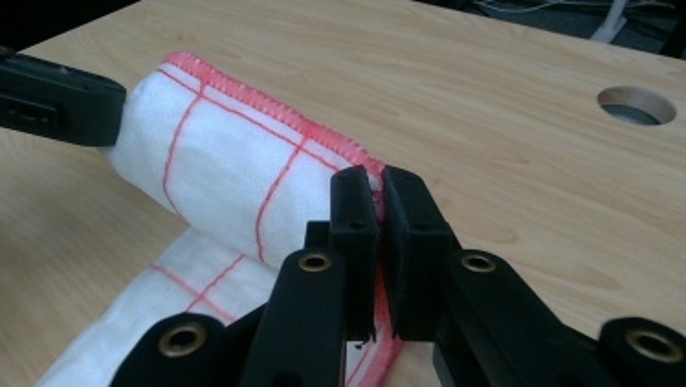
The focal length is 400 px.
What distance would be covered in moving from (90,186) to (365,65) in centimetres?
24.2

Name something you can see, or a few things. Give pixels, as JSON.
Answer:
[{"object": "hem", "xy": [266, 101]}]

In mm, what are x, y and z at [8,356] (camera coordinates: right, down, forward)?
(-165, 81, 194)

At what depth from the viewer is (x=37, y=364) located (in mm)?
191

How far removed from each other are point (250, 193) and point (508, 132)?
0.737 feet

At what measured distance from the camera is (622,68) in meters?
0.329

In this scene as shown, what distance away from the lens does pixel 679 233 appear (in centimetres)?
21.9

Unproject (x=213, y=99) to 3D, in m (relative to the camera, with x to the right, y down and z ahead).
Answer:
(-0.043, -0.031, 0.131)

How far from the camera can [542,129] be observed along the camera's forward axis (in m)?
0.284

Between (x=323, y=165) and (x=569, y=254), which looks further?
(x=569, y=254)

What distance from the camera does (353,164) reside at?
0.102 meters

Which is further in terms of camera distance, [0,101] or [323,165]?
[0,101]

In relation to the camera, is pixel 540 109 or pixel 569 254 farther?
pixel 540 109

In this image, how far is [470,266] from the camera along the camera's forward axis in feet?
0.229

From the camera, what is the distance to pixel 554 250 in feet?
0.712

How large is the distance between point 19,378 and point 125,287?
58 millimetres

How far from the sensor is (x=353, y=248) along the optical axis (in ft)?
0.242

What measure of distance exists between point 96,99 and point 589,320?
23.1 centimetres
